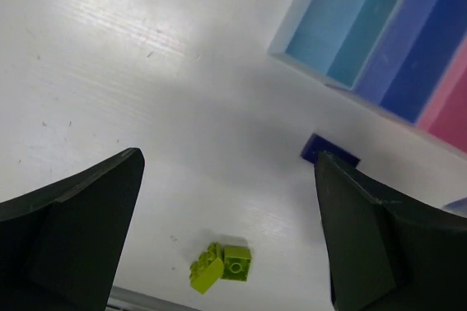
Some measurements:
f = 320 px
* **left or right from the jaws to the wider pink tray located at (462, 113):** right
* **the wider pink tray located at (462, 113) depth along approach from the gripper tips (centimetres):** 14.9
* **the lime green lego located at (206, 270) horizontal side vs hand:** left
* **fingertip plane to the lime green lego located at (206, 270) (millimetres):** 17
